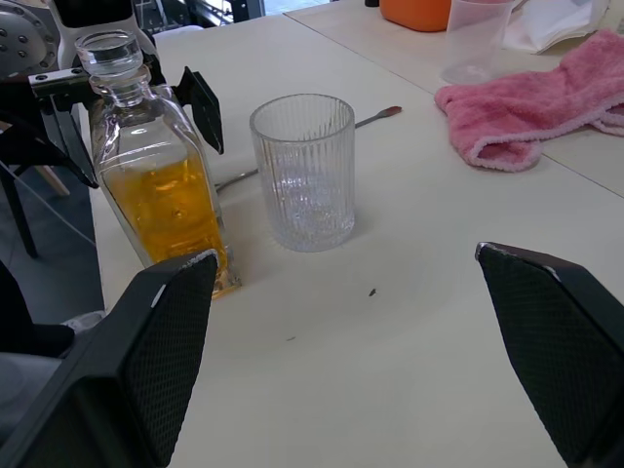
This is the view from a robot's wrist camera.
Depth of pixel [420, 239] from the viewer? 11.4 inches
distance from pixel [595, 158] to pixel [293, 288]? 11.7 inches
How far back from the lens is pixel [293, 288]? 10.4 inches
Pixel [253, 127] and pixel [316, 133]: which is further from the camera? pixel [316, 133]
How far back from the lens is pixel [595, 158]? 13.6 inches
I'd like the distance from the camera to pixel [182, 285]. 3.0 inches
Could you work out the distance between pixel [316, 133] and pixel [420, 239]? 4.4 inches
